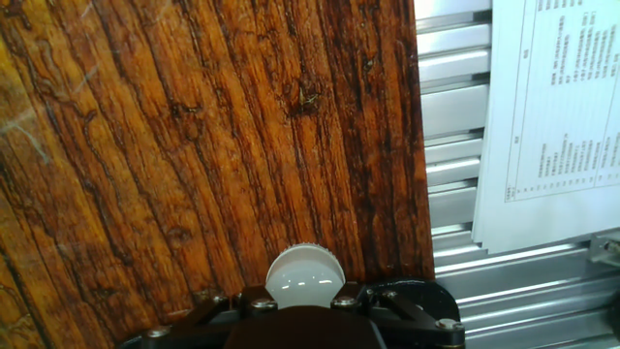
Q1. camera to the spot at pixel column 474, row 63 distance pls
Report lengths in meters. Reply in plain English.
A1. The distance from the camera to the spot at pixel column 474, row 63 is 0.288 m.

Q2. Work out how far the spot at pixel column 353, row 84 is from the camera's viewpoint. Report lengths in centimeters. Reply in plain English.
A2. Relative to the camera, the spot at pixel column 353, row 84 sits at a depth of 28.3 cm.

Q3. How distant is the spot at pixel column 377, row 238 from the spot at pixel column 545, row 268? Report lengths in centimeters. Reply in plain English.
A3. The 3D distance between the spot at pixel column 545, row 268 and the spot at pixel column 377, row 238 comes to 15.8 cm.

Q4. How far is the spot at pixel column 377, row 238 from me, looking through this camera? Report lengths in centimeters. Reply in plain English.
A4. The camera sees the spot at pixel column 377, row 238 at a depth of 34.2 cm.

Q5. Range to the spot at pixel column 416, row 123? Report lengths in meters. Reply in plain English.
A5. The camera is separated from the spot at pixel column 416, row 123 by 0.301 m.

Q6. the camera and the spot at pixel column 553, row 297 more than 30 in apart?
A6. No.

